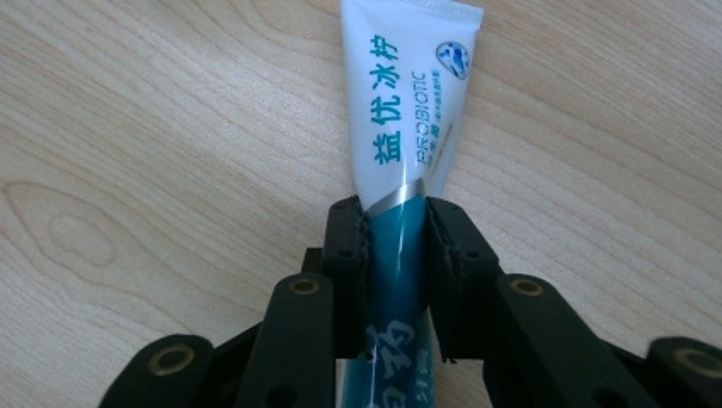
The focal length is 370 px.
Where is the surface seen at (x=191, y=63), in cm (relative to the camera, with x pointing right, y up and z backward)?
(-5.8, 4.8, -12.7)

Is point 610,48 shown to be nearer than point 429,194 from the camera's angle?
No

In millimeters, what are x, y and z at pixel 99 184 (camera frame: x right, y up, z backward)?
(-87, 6, -123)

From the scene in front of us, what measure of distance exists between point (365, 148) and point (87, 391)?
0.388ft

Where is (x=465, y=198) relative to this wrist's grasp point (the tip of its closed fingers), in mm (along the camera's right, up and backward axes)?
(26, 8, -9)

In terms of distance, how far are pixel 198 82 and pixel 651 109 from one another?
15.4cm

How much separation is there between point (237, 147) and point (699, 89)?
0.513ft

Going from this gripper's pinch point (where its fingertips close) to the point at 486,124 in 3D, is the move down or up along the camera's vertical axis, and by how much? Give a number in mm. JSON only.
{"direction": "up", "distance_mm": 33}

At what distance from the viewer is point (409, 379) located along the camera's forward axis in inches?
3.16

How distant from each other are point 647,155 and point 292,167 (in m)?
0.12

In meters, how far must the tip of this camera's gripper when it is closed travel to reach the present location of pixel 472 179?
0.03

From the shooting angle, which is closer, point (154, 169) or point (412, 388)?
point (412, 388)

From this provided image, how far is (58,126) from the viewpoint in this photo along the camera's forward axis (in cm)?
12.5

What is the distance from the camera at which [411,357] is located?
0.08m

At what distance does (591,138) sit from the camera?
0.12m

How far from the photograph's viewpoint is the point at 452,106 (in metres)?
0.09

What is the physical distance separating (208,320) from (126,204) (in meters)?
0.05

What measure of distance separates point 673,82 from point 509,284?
0.366 feet

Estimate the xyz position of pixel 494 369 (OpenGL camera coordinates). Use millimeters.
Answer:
(24, -30, -66)

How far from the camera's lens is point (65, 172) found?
0.12 m

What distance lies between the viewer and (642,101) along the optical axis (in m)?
0.12

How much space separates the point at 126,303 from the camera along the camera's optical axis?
0.12m

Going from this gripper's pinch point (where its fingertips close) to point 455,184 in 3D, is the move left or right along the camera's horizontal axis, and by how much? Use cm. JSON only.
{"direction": "right", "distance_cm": 2.3}

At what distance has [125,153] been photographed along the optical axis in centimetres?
12.4

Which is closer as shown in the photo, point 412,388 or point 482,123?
point 412,388
